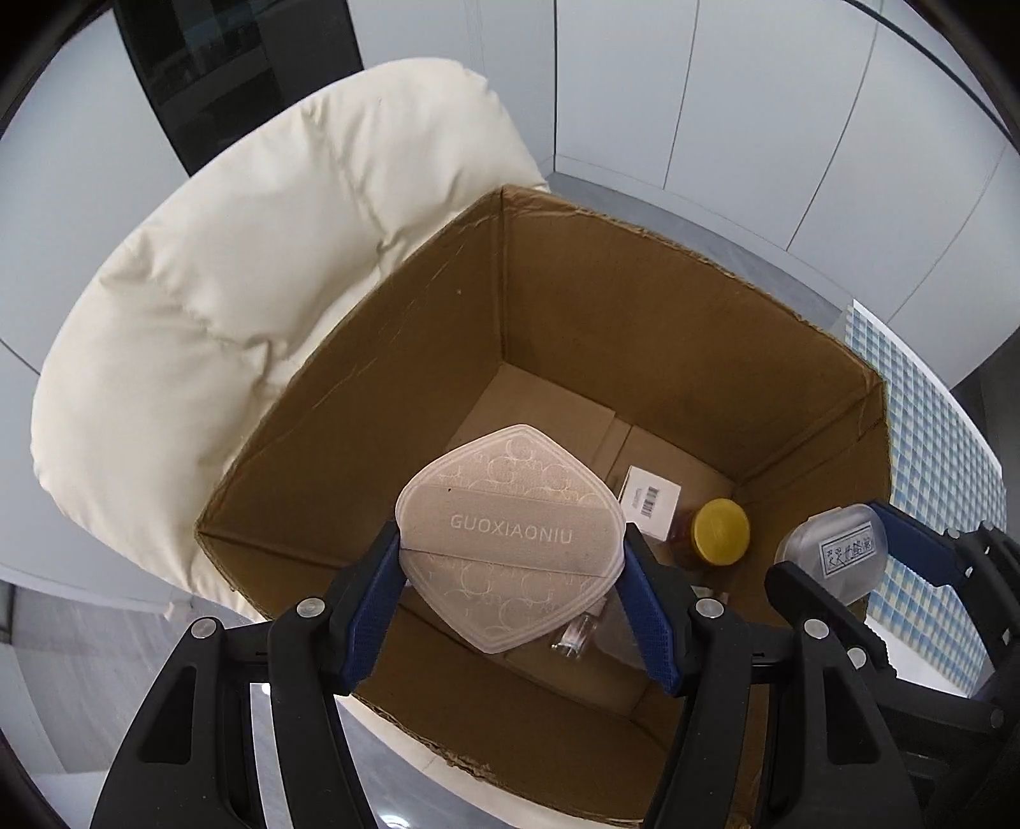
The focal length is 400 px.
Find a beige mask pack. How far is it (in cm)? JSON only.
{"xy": [511, 542], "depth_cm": 10.5}
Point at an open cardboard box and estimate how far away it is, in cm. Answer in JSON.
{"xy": [356, 394], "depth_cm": 21.6}
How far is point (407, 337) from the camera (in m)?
0.23
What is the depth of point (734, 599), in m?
0.26
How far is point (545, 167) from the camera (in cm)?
121.2
